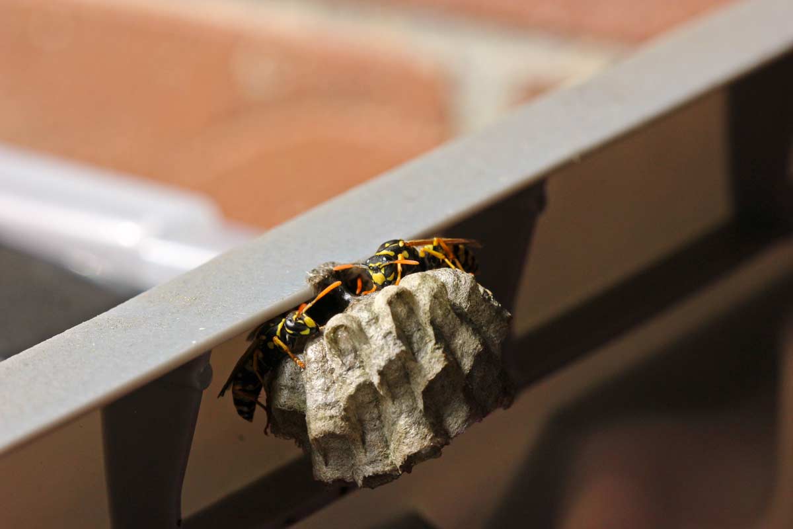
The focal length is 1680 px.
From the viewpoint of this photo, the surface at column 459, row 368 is 18.3cm away.
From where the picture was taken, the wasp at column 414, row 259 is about 19.4cm away.
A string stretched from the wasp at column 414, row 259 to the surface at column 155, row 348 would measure 3.4cm.
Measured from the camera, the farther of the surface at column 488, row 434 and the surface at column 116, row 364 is the surface at column 488, row 434.
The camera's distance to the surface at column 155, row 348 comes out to 17.6cm.
